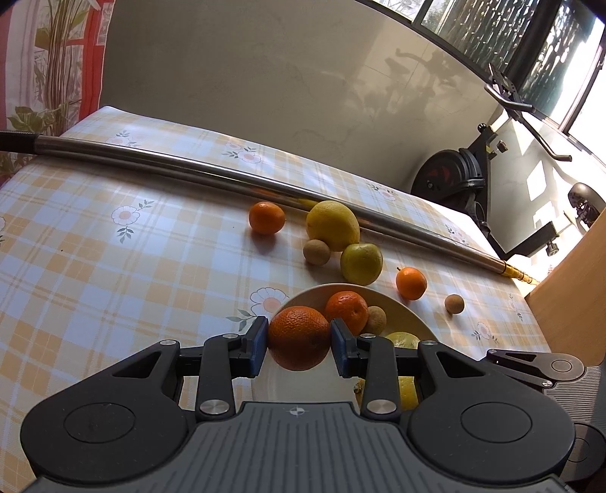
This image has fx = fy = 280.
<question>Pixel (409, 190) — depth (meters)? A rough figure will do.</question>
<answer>1.67 m</answer>
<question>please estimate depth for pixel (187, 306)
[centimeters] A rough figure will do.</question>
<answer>22 cm</answer>
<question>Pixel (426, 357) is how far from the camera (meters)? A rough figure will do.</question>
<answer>0.08 m</answer>
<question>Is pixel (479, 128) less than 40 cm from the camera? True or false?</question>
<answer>false</answer>
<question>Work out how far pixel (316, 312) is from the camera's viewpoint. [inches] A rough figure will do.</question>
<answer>6 in</answer>
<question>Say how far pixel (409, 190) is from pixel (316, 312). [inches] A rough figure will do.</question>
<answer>68 in</answer>
